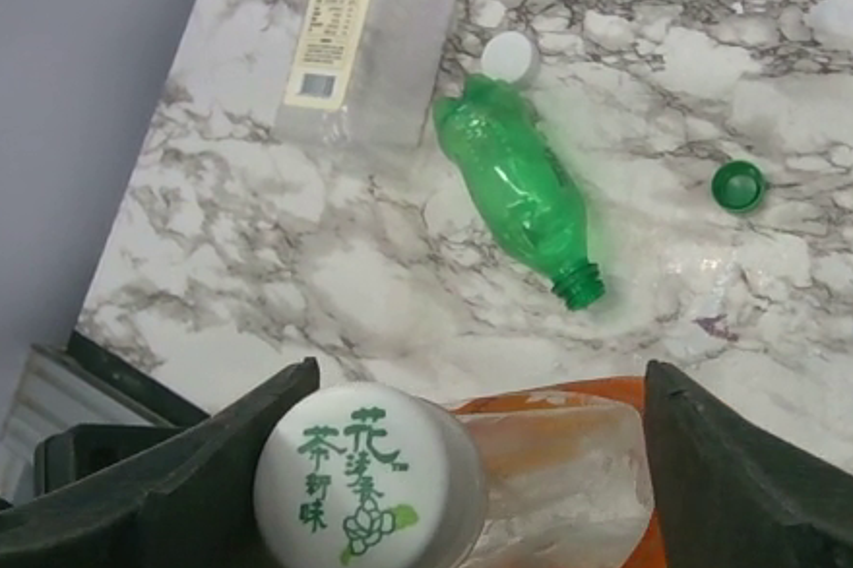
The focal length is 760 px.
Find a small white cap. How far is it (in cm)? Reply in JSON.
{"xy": [512, 57], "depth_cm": 51.8}
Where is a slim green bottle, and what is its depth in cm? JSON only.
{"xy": [530, 200], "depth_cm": 45.1}
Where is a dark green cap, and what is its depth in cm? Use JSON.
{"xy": [739, 187], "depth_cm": 44.8}
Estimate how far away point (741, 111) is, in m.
0.462
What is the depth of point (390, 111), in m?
0.508
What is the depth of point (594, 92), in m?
0.503
